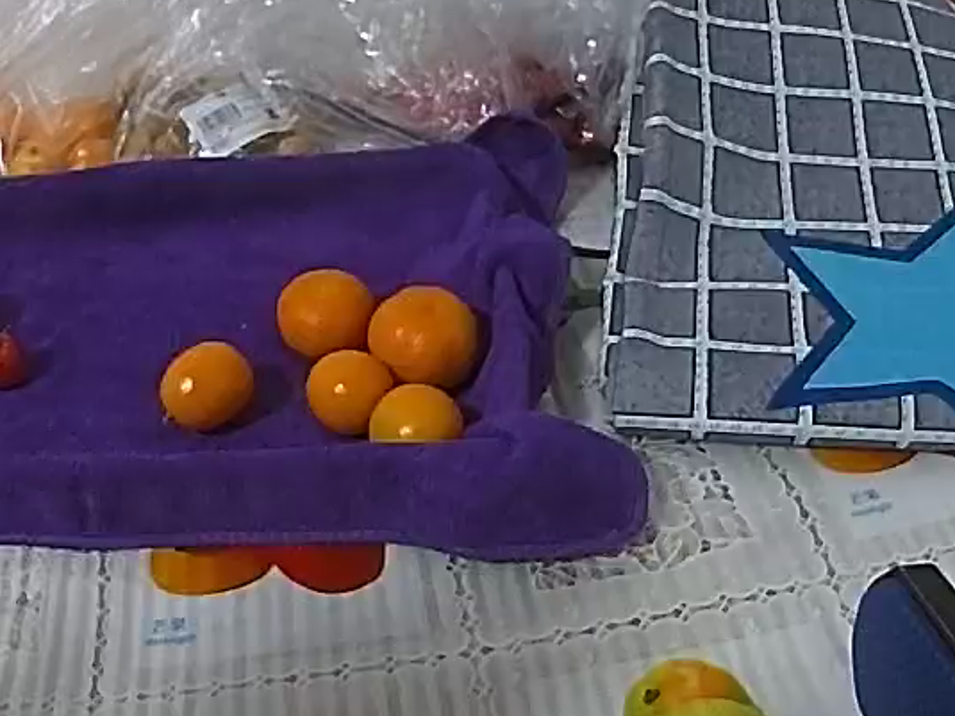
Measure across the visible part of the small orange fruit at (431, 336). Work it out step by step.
True size: about 4.2 cm
Edges: (369, 326), (478, 344)
Apparent size = sqrt((478 - 369)^2 + (344 - 326)^2) = 110 px
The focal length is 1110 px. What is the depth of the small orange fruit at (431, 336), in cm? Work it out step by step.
Depth = focal length * true size / apparent size = 1110 * 4.2 / 110 = 42.4 cm
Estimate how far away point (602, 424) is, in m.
0.41
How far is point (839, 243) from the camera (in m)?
0.46
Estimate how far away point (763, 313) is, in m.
0.43
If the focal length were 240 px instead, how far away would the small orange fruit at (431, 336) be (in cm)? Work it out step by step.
Depth = focal length * true size / apparent size = 240 * 4.2 / 110 = 9.2 cm
